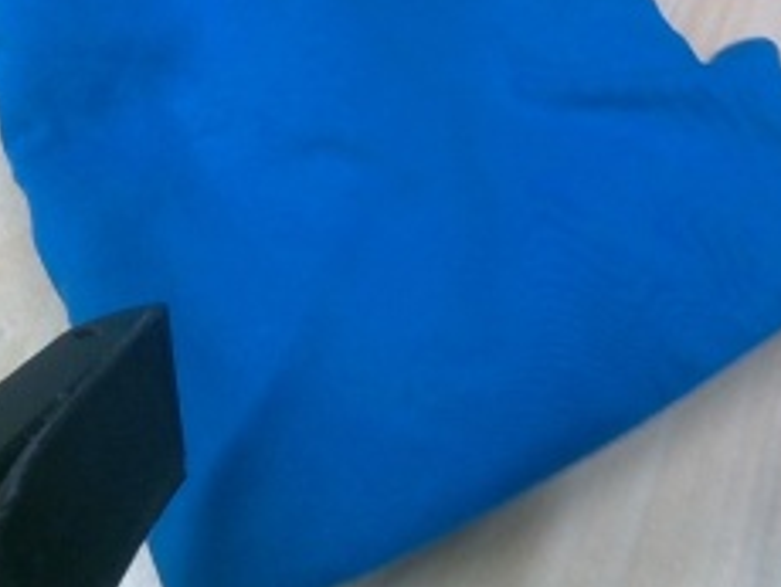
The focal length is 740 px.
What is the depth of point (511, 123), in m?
0.17
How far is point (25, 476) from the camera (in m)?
0.06
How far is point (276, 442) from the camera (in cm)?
12.0
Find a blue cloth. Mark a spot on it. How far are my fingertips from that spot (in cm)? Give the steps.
Where the fingertips would meet: at (487, 337), depth ≈ 11.4 cm
Blue cloth: at (382, 144), depth ≈ 16.1 cm
Ahead = object depth - fingertip depth = 16.1 - 11.4 = 4.7 cm
Right of the fingertips ≈ -1.9 cm
Down from the fingertips ≈ -3.9 cm
Straight-line distance = √(ahead² + right² + down²) = √(4.7² + (-1.9)² + (-3.9)²) = 6.4 cm
